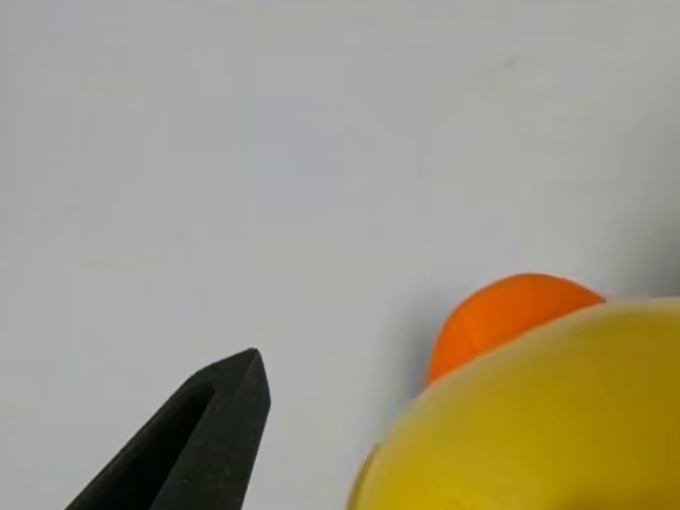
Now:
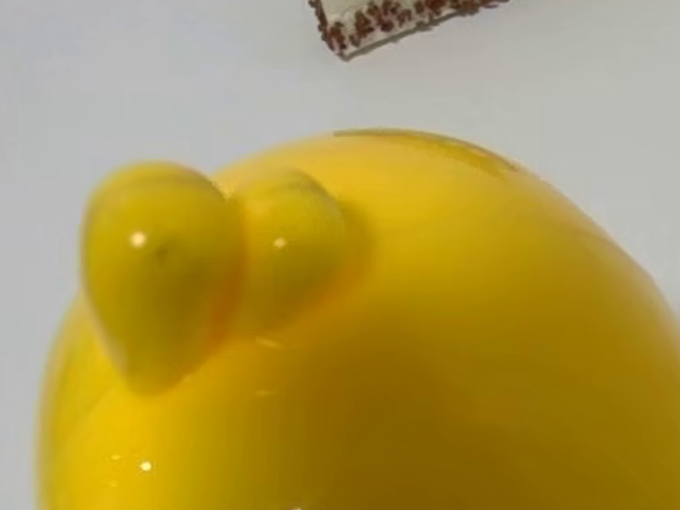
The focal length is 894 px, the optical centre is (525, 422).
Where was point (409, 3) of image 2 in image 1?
out of view
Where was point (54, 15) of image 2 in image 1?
out of view
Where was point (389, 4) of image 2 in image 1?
out of view
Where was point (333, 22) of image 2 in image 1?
out of view
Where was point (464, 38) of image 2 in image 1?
out of view
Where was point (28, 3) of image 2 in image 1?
out of view
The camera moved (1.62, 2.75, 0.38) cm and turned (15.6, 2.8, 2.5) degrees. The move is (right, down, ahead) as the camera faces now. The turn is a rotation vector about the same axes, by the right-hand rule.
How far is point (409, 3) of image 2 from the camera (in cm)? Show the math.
In image 1: out of view, so can't triangulate
Depth ≈ 25.5 cm
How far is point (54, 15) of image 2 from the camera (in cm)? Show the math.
In image 1: out of view, so can't triangulate
Depth ≈ 29.1 cm
